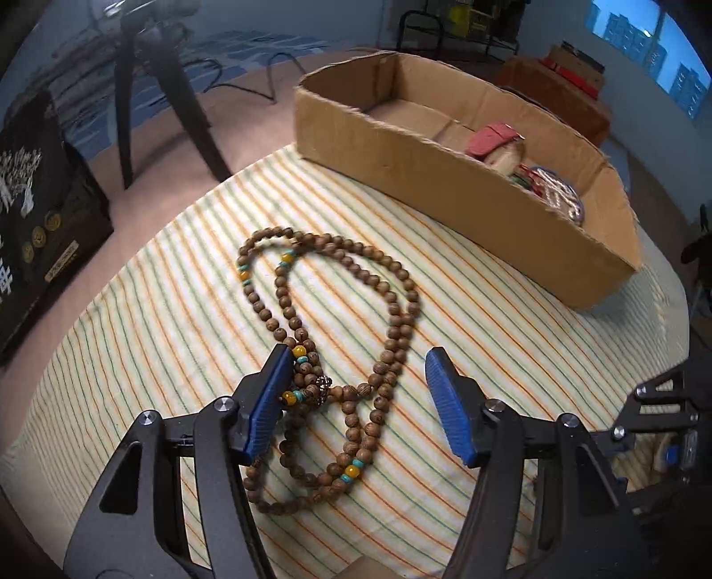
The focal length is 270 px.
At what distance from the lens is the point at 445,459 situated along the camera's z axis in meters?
0.106

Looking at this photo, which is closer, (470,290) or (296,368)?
(296,368)

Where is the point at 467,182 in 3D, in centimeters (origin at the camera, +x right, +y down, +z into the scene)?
(5.8, -5.1, 12.8)

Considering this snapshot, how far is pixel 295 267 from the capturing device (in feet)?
0.495

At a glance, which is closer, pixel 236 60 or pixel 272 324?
pixel 272 324

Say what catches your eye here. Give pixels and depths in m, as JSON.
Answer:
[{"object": "cardboard box", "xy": [467, 196], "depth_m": 0.137}]

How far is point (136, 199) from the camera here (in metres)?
0.180

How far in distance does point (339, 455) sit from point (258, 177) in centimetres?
18.6

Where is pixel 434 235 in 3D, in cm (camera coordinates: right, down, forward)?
(4.9, -2.9, 16.9)

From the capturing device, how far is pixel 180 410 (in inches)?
4.17

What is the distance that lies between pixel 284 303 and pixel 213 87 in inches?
15.58

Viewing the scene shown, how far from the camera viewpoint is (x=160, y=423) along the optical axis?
0.060 meters

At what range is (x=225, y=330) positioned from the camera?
130 mm

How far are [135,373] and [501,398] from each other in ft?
0.663

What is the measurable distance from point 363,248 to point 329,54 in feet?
1.543

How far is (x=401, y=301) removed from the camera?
145mm

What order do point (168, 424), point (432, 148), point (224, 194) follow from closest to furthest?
point (168, 424) < point (432, 148) < point (224, 194)

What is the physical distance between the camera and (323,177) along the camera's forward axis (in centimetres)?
18.8
